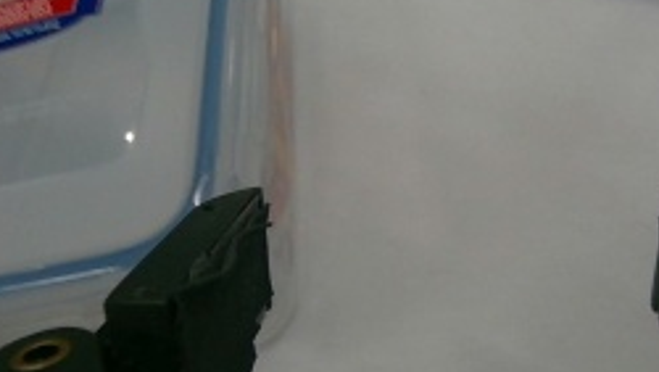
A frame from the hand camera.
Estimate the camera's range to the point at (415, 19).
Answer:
233 millimeters
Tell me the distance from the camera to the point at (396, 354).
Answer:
164 millimeters
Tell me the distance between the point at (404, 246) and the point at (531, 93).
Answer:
73 millimeters
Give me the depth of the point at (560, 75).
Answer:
198 millimeters
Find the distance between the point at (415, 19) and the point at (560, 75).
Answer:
66 millimeters
